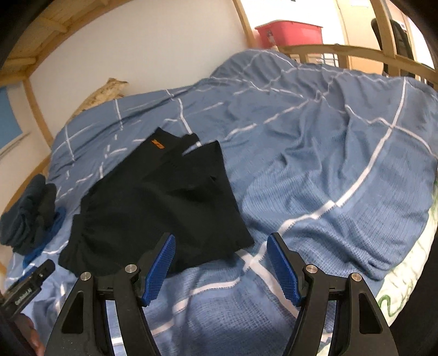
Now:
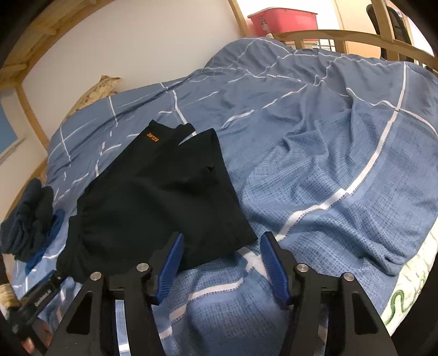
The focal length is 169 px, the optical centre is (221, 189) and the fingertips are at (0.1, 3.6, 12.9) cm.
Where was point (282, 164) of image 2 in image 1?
[279, 177]
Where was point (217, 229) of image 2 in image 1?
[219, 232]
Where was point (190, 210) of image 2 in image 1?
[194, 215]
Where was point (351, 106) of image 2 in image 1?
[347, 124]
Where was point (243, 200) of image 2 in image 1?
[243, 208]
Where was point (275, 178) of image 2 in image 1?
[272, 190]
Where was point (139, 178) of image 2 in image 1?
[145, 183]
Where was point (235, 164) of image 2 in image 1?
[236, 175]
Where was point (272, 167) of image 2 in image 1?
[270, 180]
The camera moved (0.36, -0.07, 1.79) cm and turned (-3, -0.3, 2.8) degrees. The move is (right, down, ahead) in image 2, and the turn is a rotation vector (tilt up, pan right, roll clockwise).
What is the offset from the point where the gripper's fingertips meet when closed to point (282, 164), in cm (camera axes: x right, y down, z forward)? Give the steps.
Same point in image 1: (279, 177)
Lens distortion: small
Without the rotation = (279, 177) rotated by (3, 0.3, -2.8) degrees = (279, 165)
Parallax in x = 279 - 282 = -3 px, too small to triangulate
Depth by eye ≈ 15.3 cm
Right of the camera ≈ 5.9 cm
Down from the camera ≈ -2.3 cm
From the fingertips = (right, down, depth) - fingertips = (5.9, -2.3, 15.3) - (0.1, 3.6, 12.9) = (5.8, -5.9, 2.4) cm
Between the fingers? no
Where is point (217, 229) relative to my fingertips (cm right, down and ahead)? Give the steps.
Same point in image 1: (219, 232)
Lens distortion: small
Without the rotation = (219, 232) rotated by (3, 0.3, -2.8) degrees = (222, 223)
Parallax in y = 223 - 229 = -6 px, too small to triangulate
Depth by eye ≈ 13.6 cm
Right of the camera = (x - centre x) × depth / focal length = (217 - 221) × 13.6 / 169 = -0.3 cm
Down from the camera = (y - centre y) × depth / focal length = (229 - 189) × 13.6 / 169 = 3.2 cm
From the fingertips = (right, down, depth) - fingertips = (-0.3, 3.2, 13.6) - (0.1, 3.6, 12.9) = (-0.4, -0.4, 0.7) cm
Between the fingers? maybe
